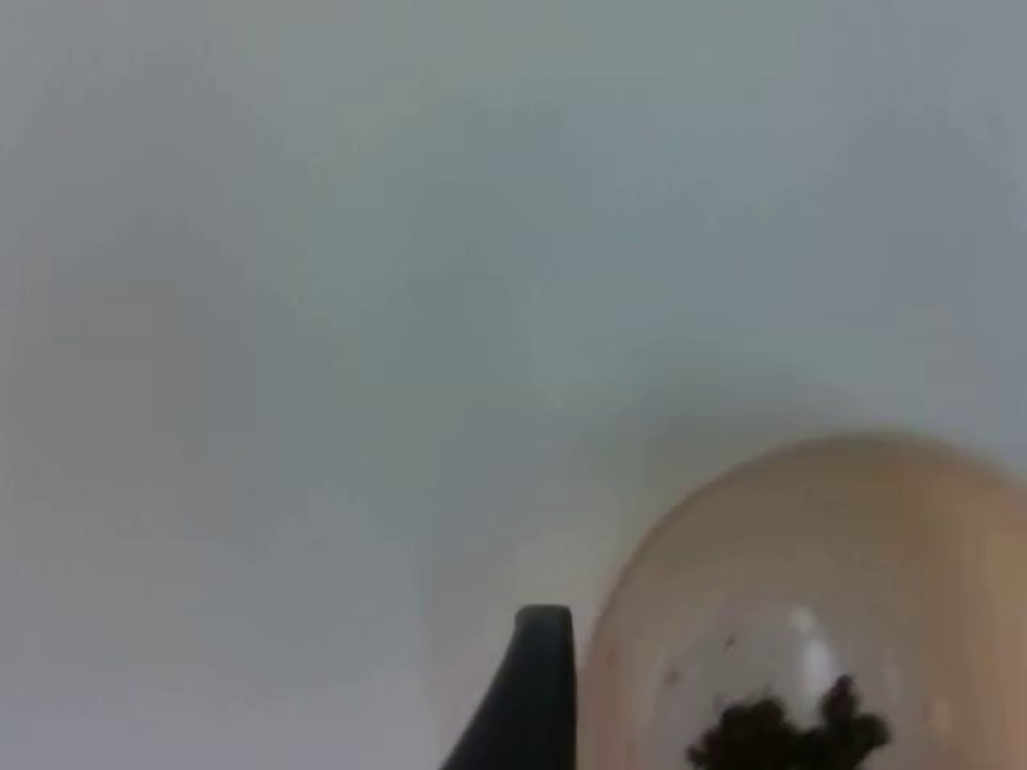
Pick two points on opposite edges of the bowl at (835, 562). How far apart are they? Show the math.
True span ≈ 8.1 cm
Edges: (802, 445), (802, 727)
Apparent span = 727 - 445 = 282 px
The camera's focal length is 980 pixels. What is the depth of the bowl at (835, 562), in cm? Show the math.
Distance = focal length · true span / apparent span = 980 · 8.1 / 282 = 28.1 cm
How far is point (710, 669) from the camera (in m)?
0.28
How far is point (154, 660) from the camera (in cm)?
25.6
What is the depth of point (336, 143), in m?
0.29
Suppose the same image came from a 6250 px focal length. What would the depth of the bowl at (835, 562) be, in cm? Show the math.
Distance = focal length · true span / apparent span = 6250 · 8.1 / 282 = 179.5 cm
